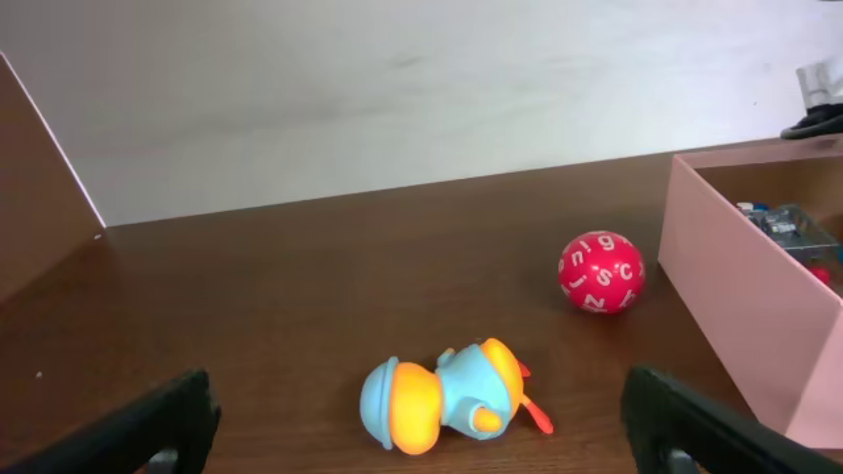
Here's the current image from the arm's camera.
Input: Would pulling the duck toy toward the red numbered ball mean dragging it to the left in the image?
Output: no
Input: If this photo were printed on thin paper and viewed from the printed side, on which side would the red numbered ball be: left or right?
Output: right
